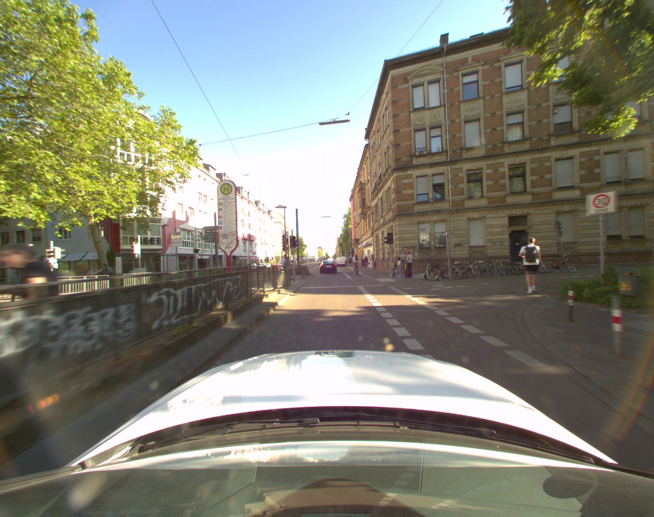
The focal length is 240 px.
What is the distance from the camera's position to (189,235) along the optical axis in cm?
3348

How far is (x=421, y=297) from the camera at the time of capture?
8.59 meters

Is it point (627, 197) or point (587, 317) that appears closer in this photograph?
point (587, 317)

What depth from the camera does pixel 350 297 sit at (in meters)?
9.12

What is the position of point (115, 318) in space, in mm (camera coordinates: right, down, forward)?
(-2431, 678, 2756)

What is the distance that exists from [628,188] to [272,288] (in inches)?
906

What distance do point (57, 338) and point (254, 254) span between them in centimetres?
6113

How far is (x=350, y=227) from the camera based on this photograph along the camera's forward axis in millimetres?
66163

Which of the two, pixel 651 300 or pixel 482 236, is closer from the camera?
pixel 651 300

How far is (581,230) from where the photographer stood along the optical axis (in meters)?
16.6

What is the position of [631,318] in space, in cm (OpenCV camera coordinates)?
(624, 127, 509)

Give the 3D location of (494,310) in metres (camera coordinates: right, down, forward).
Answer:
(4.25, 1.38, 6.36)

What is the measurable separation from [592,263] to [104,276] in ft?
79.0

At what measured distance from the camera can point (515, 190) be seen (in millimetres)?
18049

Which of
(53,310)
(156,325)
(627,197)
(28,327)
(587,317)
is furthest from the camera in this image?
(627,197)

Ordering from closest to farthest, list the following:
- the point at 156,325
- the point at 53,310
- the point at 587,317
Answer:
the point at 53,310, the point at 156,325, the point at 587,317

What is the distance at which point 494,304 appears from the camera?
713 cm

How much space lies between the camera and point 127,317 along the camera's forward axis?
2933 millimetres

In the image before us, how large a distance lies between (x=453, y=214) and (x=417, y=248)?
12.0 ft

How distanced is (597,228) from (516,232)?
14.7ft

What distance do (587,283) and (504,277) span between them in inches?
277

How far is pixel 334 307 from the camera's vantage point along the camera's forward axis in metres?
7.36

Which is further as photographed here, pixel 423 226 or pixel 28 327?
pixel 423 226
